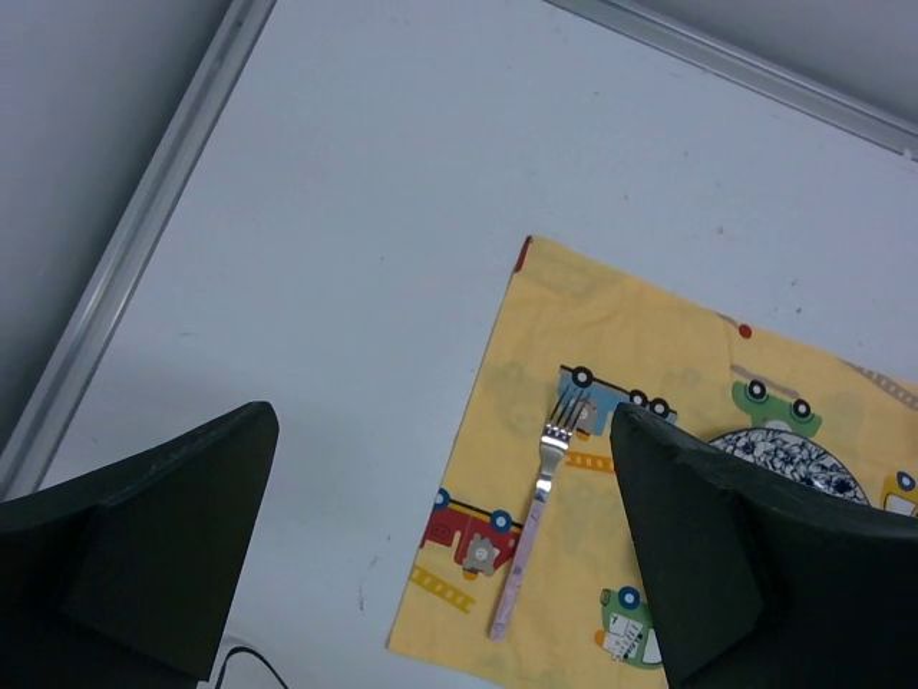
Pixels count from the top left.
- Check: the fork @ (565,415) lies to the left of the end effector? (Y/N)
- N
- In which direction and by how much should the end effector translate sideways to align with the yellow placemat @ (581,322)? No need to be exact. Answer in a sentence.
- The off-center distance of the yellow placemat from the gripper centerline is 11 centimetres to the right.
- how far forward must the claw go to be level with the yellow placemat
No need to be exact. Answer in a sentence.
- Counting only the direction the gripper points, the yellow placemat is ahead of the jaw tips by 25 centimetres.
